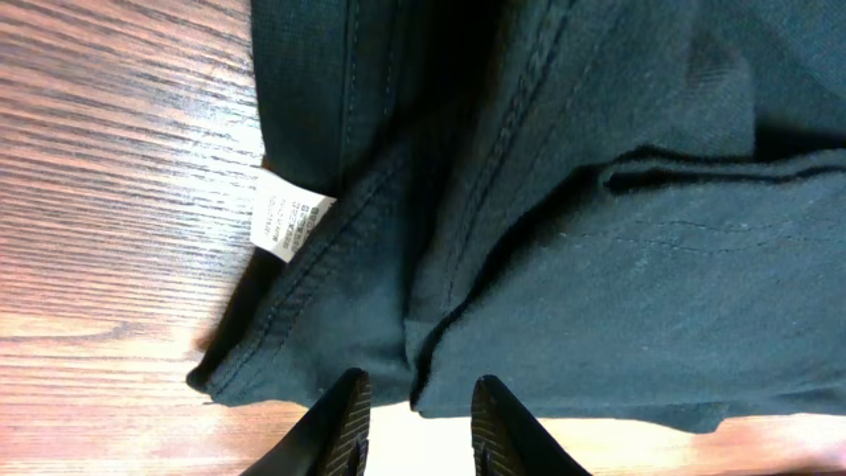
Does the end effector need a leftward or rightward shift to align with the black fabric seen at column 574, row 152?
right
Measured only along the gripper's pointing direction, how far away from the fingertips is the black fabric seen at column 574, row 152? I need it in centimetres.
2.6
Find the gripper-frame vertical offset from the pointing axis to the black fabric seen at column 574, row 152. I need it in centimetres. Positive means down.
-4.7
